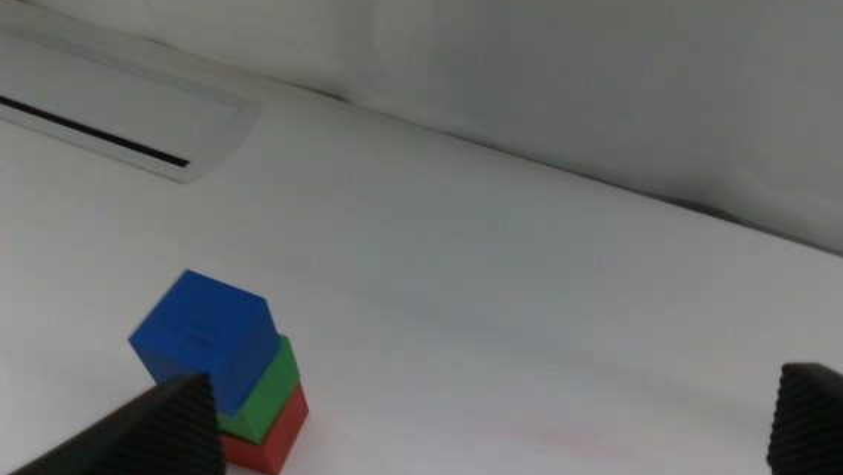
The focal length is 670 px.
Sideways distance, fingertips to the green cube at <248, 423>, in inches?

left by 5.4

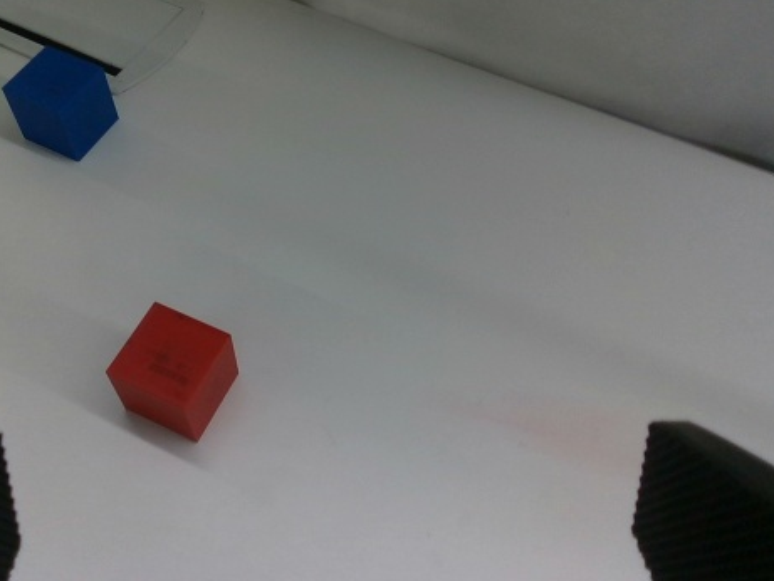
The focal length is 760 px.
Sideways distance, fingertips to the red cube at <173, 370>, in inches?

left by 3.0

